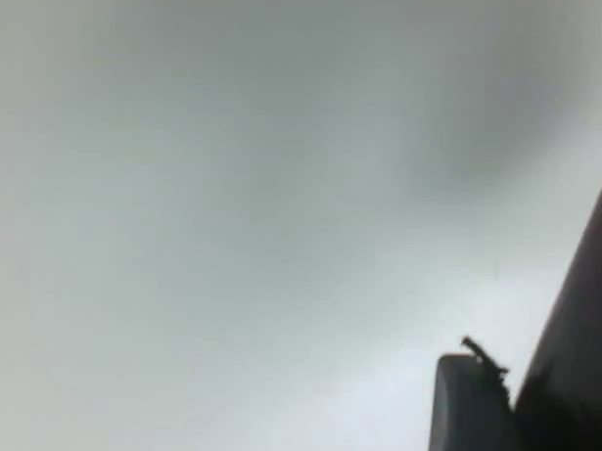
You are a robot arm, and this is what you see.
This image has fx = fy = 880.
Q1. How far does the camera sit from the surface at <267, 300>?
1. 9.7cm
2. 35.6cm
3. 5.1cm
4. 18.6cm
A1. 4

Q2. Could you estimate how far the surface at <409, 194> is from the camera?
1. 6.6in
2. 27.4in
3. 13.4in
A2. 1

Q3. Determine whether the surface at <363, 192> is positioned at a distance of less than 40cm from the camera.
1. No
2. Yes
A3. 2

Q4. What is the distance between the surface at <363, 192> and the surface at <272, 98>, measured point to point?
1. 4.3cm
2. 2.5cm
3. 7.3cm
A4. 2

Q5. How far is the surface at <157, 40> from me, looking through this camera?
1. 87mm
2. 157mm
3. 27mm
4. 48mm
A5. 2

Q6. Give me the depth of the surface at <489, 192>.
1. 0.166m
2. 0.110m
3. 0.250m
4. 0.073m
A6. 1

